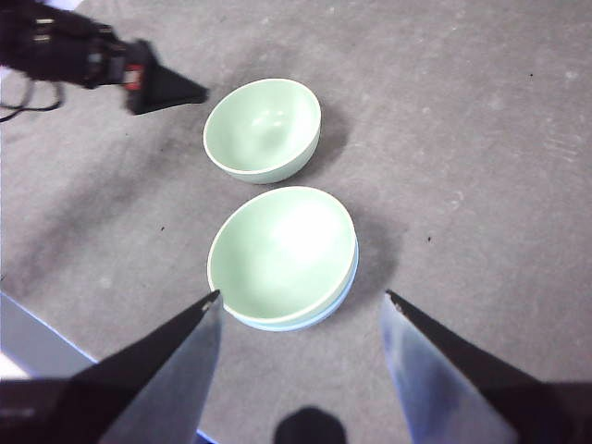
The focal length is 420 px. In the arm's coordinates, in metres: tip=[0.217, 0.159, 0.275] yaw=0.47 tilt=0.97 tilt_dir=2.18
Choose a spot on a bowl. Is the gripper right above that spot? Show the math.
Bowl: at (262, 131)
Where the gripper would land: (363, 435)
Offset right in the image ~ -0.099 m
Offset up in the image ~ 0.332 m
Image right, in the arm's axes = (cos(yaw), sin(yaw)) = (cos(0.47), sin(0.47)) = (0.892, 0.453)
Image up, in the arm's axes = (-sin(yaw), cos(yaw)) = (-0.453, 0.892)
Move = offset right * image right + offset up * image up = -0.099 * (0.892, 0.453) + 0.332 * (-0.453, 0.892) = (-0.239, 0.251) m
Target = tip + move = (0.217, 0.159) + (-0.239, 0.251) = (-0.022, 0.410) m
Length of the move = sqrt((-0.239)**2 + 0.251**2) = 0.347 m
Lined up (within 0.02 m)? 0.347 >= 0.02, so no
